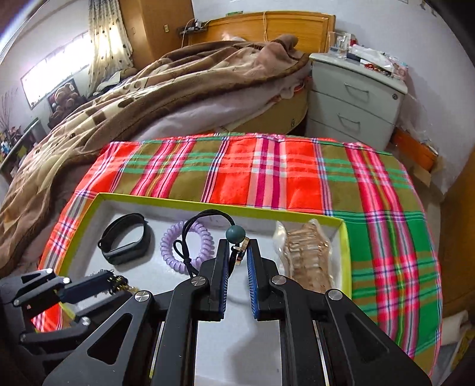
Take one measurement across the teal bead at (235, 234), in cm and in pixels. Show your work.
Physical size ≈ 1.2 cm
Endpoints: (229, 228), (242, 241)
Size in pixels = √((242 - 229)² + (241 - 228)²) = 18 px
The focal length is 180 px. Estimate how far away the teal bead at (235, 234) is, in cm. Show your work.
Distance = focal length × physical size / size in pixels = 180 × 1.2 / 18 = 12.0 cm
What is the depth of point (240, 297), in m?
0.135
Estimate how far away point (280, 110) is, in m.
0.624
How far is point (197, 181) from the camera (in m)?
0.214
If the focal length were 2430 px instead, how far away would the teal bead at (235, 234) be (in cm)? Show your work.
Distance = focal length × physical size / size in pixels = 2430 × 1.2 / 18 = 162.0 cm
